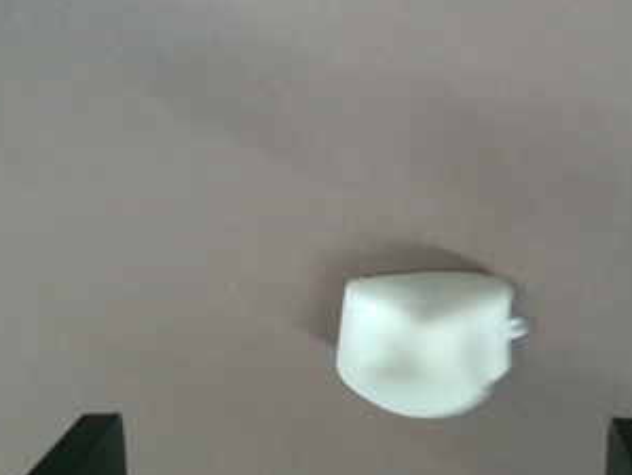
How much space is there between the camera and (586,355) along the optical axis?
29.2cm

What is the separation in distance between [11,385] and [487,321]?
179 millimetres

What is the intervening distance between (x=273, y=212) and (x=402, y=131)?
0.054 m

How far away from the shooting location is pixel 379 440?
1.022 ft

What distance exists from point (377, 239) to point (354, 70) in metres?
0.060

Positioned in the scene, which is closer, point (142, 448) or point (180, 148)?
point (180, 148)

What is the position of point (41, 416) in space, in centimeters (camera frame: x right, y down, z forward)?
(-10.1, 6.6, 32.7)

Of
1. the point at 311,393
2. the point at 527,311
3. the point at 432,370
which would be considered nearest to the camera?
the point at 432,370

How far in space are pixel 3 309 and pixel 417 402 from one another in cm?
15.5

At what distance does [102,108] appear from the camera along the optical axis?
0.290 metres

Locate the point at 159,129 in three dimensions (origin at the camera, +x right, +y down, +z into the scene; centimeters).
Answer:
(-5.3, -3.8, 28.9)

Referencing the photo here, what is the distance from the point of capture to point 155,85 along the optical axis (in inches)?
11.22

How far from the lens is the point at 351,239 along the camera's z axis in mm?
291

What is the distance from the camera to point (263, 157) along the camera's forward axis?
0.287 metres

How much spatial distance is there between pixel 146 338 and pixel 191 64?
10.2 cm

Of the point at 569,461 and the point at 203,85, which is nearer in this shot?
the point at 203,85

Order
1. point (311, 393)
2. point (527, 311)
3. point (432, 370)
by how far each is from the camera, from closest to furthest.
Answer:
point (432, 370)
point (527, 311)
point (311, 393)

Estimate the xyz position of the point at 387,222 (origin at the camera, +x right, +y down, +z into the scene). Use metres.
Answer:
(0.026, -0.006, 0.288)

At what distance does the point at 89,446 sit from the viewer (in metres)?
0.147

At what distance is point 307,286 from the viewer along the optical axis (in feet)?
0.979

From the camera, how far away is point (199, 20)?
0.277 m

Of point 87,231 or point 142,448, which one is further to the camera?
point 142,448

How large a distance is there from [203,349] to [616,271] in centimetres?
15.1
